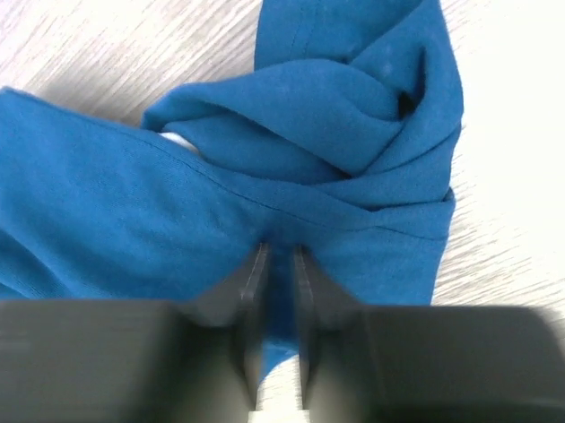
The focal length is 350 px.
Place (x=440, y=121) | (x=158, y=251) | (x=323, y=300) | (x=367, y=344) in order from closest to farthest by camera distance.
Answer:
(x=367, y=344) < (x=323, y=300) < (x=440, y=121) < (x=158, y=251)

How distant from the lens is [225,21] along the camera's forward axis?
168 mm

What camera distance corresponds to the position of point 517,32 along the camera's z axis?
0.454 feet

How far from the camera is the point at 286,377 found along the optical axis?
0.717 feet

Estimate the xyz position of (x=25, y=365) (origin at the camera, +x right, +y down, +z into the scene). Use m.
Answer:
(-0.023, 0.014, 0.031)

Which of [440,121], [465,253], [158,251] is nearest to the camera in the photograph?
[440,121]

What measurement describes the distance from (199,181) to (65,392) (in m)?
0.112

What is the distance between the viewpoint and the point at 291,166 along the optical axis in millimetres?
139

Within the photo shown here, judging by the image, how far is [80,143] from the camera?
0.484ft

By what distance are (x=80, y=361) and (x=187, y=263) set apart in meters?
0.118

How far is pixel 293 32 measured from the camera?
147 millimetres

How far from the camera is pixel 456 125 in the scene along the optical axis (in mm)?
127

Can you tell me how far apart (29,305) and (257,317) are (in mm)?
67

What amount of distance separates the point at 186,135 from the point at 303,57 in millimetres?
60

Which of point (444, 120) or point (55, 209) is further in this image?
point (55, 209)

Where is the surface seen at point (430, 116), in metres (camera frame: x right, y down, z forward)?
(0.052, -0.033, 0.122)

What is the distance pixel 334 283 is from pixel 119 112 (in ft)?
0.536

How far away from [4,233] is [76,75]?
9.7cm

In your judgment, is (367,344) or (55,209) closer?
(367,344)

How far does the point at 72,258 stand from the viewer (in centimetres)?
14.9

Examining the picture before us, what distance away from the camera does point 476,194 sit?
15.9 cm

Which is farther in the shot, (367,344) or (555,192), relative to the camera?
(555,192)

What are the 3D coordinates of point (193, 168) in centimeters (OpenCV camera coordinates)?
(-3.5, -1.7, 13.6)
